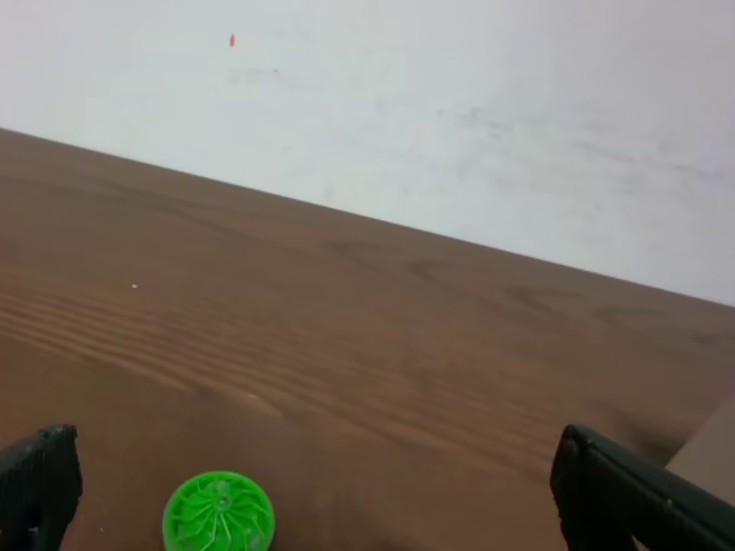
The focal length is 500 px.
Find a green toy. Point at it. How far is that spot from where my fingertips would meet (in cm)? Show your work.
Where the fingertips would meet: at (305, 451), depth ≈ 9.5 cm
Green toy: at (219, 518), depth ≈ 22.6 cm
Ahead = object depth - fingertip depth = 22.6 - 9.5 = 13.1 cm
Right of the fingertips ≈ -4.1 cm
Down from the fingertips ≈ 7.7 cm
Straight-line distance = √(ahead² + right² + down²) = √(13.1² + (-4.1)² + 7.7²) = 15.7 cm
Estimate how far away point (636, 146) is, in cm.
51.3
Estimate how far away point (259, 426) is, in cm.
31.3
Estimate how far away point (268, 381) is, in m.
0.35
